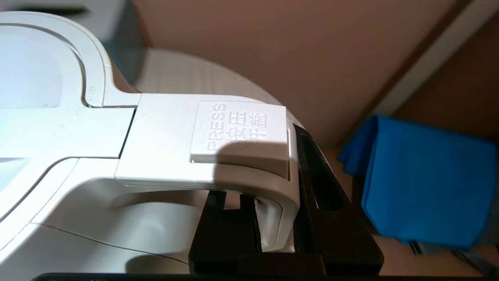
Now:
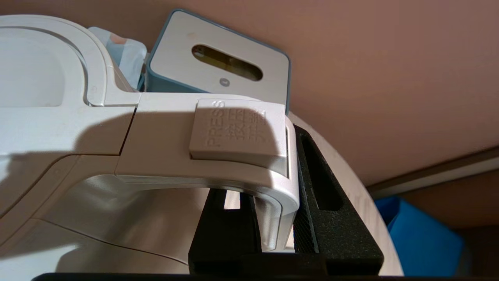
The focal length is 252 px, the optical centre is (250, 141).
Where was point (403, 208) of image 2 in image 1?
[383, 125]
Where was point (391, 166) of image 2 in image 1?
[355, 84]
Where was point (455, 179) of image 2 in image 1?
[436, 71]
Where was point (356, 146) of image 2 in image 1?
[292, 72]
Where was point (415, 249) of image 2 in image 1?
[419, 171]
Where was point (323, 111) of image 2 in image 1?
[219, 41]
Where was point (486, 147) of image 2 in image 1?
[439, 10]
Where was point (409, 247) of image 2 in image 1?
[409, 170]
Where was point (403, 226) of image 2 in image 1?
[390, 146]
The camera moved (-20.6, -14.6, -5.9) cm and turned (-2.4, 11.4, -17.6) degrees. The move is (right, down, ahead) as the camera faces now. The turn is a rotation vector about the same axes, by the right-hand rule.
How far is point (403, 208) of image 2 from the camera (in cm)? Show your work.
In image 1: (383, 125)
Lens distortion: small
Corrected for the turn = (383, 125) rotated by (2.4, -11.4, 17.6) degrees = (325, 147)
Disparity in x = 325 - 403 = -78 px
Pixels from centre = 325 - 250 = 75 px
Depth = (focal length * move right - pixels from centre * move ahead) / disparity = (252 * (-20.6) - 75 * (-5.9)) / (-78) = (-5191.2 - (-442.5)) / (-78) = -4748.7 / (-78) = 60.9 cm
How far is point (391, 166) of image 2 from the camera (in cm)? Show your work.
In image 1: (355, 84)
Lens distortion: small
Corrected for the turn = (355, 84) rotated by (2.4, -11.4, 17.6) degrees = (314, 102)
Disparity in x = 314 - 391 = -77 px
Pixels from centre = 314 - 250 = 64 px
Depth = (focal length * move right - pixels from centre * move ahead) / disparity = (252 * (-20.6) - 64 * (-5.9)) / (-77) = (-5191.2 - (-377.6)) / (-77) = -4813.6 / (-77) = 62.5 cm
